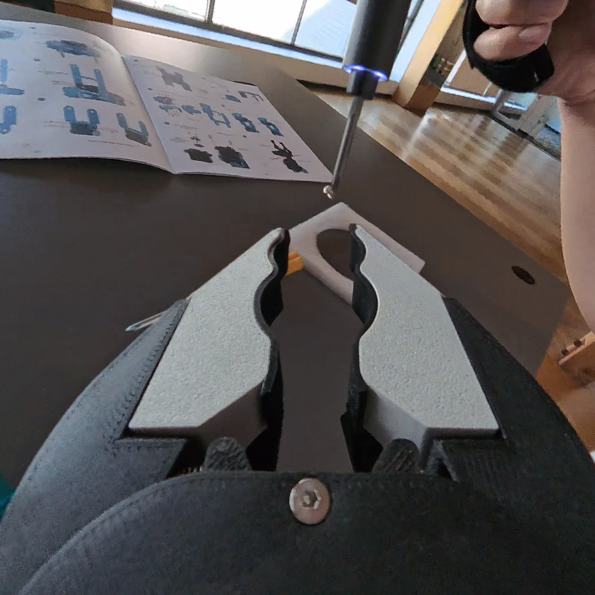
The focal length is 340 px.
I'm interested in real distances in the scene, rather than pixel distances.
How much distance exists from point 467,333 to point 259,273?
60 mm

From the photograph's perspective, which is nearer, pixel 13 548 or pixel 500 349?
pixel 13 548

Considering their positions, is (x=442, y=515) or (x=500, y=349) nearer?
(x=442, y=515)

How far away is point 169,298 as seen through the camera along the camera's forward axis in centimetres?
24.0

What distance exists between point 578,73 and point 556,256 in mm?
4242

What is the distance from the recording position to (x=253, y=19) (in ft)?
11.793

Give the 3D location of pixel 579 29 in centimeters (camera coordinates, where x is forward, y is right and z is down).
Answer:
(15.9, 15.1, -14.5)

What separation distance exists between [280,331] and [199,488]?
0.197 m

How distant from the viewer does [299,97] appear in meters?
0.624

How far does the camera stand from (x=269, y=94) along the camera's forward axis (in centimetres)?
57.7

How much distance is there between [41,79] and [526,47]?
423 mm

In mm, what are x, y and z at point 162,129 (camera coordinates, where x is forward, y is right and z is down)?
(372, -148, -189)

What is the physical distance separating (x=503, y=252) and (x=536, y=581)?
0.527 metres

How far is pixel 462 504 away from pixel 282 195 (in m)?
0.354

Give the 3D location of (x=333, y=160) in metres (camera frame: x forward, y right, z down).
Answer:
(0.482, 0.054, -0.204)

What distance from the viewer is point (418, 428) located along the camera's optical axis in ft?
0.214

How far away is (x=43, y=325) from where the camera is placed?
202 mm

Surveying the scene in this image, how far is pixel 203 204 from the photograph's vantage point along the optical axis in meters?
0.316

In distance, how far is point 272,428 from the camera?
0.206m

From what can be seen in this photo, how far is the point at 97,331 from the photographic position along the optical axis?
0.210m
